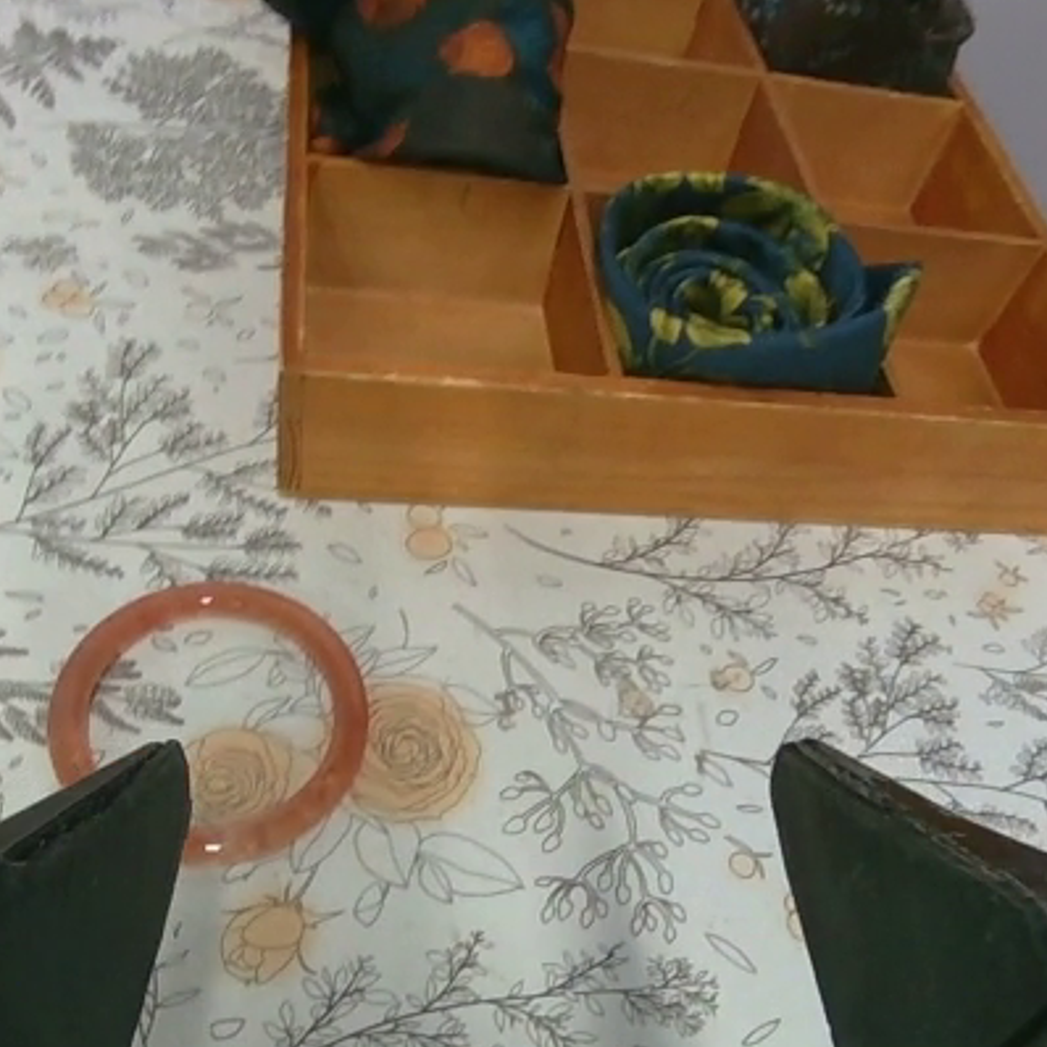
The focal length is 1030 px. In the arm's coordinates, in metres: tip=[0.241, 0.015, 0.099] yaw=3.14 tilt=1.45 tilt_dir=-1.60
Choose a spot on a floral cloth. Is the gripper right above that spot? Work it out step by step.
Floral cloth: pixel (732, 282)
Going straight down, the gripper lands at: (416, 955)
Gap right in the image ~ 0.086 m
Gap up in the image ~ 0.196 m
Image right, in the arm's axes = (cos(yaw), sin(yaw)) = (cos(3.14), sin(3.14)) = (-1.000, 0.002)
Image up, in the arm's axes = (-sin(yaw), cos(yaw)) = (-0.002, -1.000)
Move = gap right * image right + gap up * image up = 0.086 * (-1.000, 0.002) + 0.196 * (-0.002, -1.000) = (-0.086, -0.196) m
Goal = tip + move = (0.241, 0.015) + (-0.086, -0.196) = (0.155, -0.181) m
Length of the move = sqrt((-0.086)**2 + (-0.196)**2) = 0.214 m
Lined up (within 0.02 m)? 0.214 >= 0.02, so no
